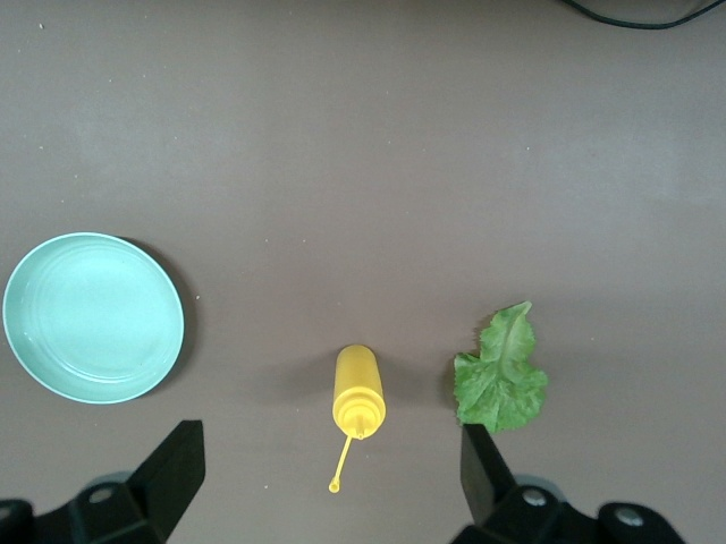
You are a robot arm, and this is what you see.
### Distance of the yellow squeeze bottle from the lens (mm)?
396

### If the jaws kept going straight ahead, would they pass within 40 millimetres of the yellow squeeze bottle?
no

